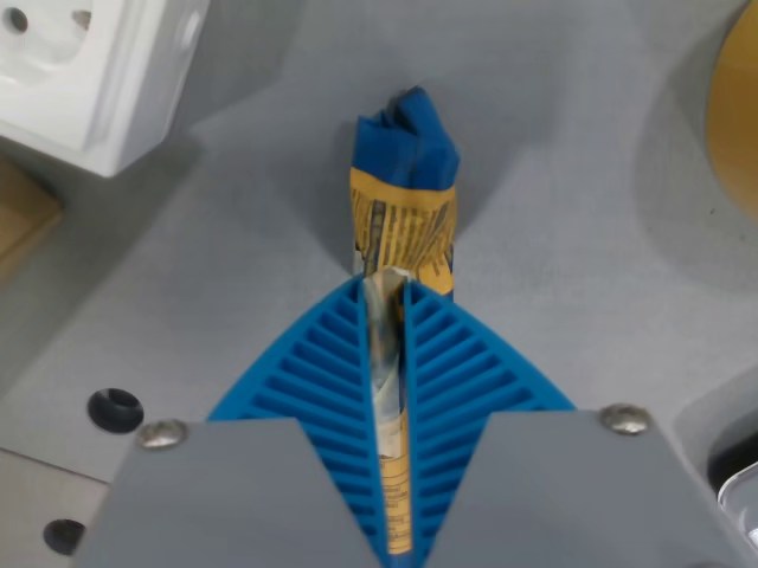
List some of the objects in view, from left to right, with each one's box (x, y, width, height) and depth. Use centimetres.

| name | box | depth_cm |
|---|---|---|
| brown cardboard box | [0, 160, 62, 122] | 19.4 |
| white power strip | [0, 0, 210, 176] | 14.7 |

